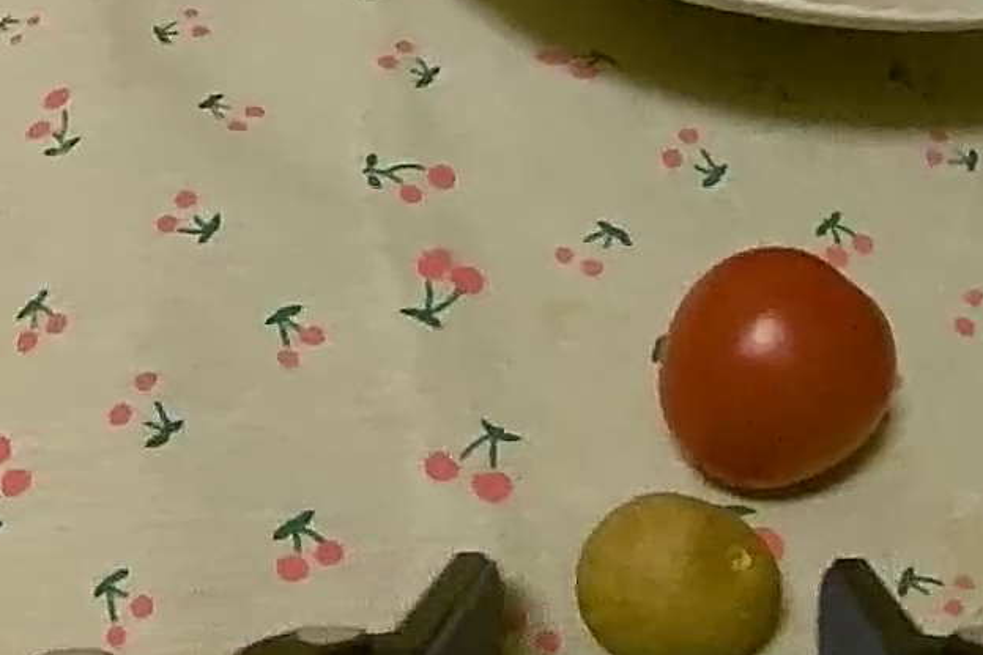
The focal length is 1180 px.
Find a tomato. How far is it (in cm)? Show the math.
Position in the image: (780, 361)
Edges: (687, 456), (856, 287)
Size in the image = √((856 − 687)² + (456 − 287)²) = 239 px
Real size ≈ 3.8 cm
Distance from the camera = focal length × real size / size in the image = 1180 × 3.8 / 239 = 18.8 cm
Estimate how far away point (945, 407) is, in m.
0.208
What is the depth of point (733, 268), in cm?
18.7
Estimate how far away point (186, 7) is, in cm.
24.5
